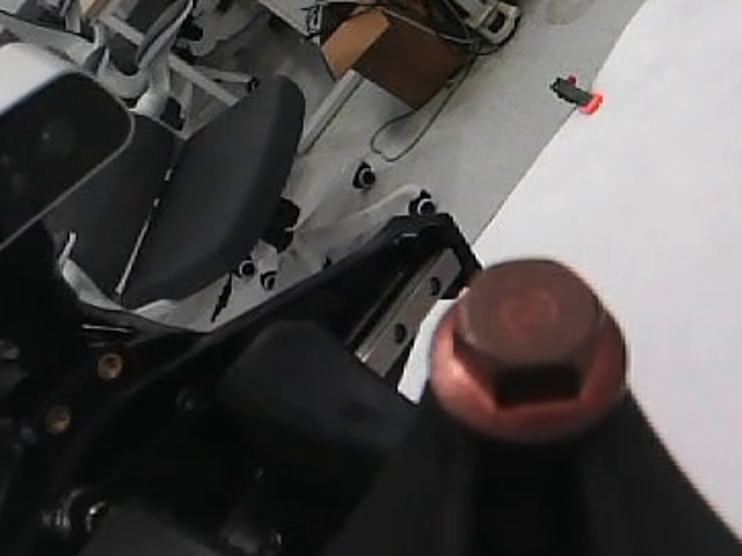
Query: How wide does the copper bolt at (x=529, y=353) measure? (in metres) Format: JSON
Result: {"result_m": 0.019}
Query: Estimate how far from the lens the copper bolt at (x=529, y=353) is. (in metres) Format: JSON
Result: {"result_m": 0.097}
